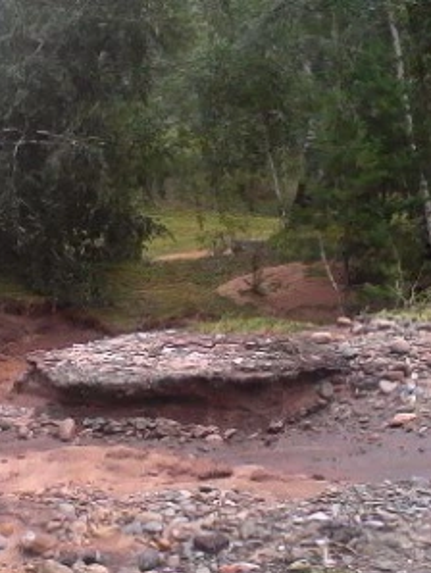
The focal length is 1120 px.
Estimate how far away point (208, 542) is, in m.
4.352
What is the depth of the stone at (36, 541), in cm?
452.7
